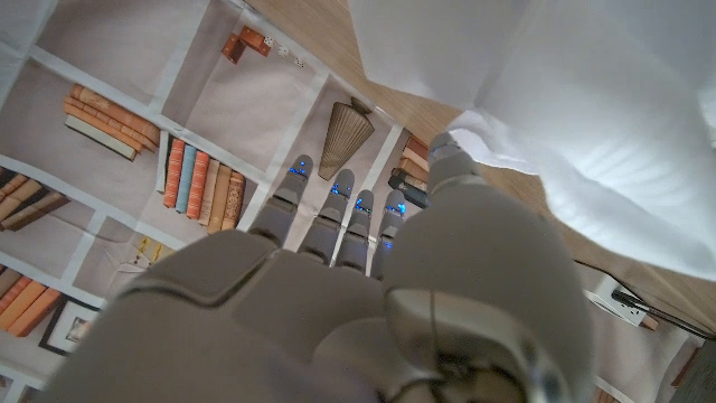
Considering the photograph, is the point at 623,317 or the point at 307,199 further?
the point at 623,317

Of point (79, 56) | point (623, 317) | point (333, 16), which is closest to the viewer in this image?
point (333, 16)

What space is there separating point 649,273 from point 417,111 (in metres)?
0.406

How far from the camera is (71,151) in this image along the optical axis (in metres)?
0.383

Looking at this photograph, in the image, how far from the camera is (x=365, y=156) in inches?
17.00

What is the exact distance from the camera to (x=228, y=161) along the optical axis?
40.7 cm

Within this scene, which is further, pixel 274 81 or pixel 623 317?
pixel 623 317

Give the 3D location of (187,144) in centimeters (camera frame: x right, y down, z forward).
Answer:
(-28.0, -9.7, 39.8)

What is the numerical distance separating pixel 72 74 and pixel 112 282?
301 mm

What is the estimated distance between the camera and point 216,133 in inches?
15.74

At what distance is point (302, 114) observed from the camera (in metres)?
0.410

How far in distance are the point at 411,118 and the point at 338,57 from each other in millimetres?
132

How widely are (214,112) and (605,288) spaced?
0.764m

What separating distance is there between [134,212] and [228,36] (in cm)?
29.9

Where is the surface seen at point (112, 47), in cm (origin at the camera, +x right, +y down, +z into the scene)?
(-37.2, -22.4, 37.0)

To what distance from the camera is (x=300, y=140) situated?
1.359 ft

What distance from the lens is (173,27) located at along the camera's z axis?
14.77 inches

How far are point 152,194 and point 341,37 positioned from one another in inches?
14.58

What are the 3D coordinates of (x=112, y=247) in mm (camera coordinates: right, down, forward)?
(-408, 57, 406)

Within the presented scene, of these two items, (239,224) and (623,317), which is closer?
(239,224)

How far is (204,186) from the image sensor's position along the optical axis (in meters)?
0.408

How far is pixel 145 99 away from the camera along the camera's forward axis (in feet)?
1.257

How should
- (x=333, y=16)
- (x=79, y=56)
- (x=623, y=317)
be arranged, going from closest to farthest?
(x=333, y=16)
(x=79, y=56)
(x=623, y=317)
